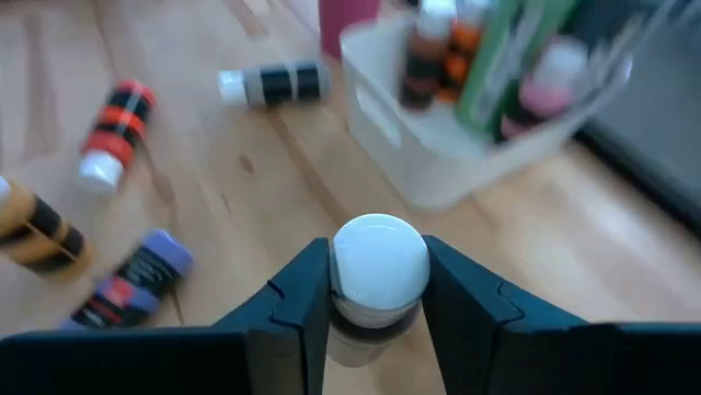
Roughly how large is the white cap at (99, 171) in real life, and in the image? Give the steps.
True size: about 3.0 cm
Edge pixels: (93, 191), (106, 153)
Size in the image = sqrt((106 - 93)^2 + (191 - 153)^2) = 40 px
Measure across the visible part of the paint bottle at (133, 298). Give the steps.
True size: about 3.1 cm
Edge pixels: (110, 276), (149, 313)
Size in the image = sqrt((149 - 110)^2 + (313 - 276)^2) = 54 px
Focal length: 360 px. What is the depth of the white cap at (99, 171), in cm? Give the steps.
Depth = focal length * true size / size in the image = 360 * 3.0 / 40 = 27.0 cm
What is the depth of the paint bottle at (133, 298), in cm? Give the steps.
Depth = focal length * true size / size in the image = 360 * 3.1 / 54 = 20.7 cm
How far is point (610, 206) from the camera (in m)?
0.293
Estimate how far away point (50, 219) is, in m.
0.206
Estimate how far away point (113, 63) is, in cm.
36.7
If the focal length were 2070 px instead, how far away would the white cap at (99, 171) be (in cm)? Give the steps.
Depth = focal length * true size / size in the image = 2070 * 3.0 / 40 = 155.2 cm
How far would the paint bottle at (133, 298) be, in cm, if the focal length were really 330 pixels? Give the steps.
Depth = focal length * true size / size in the image = 330 * 3.1 / 54 = 18.9 cm
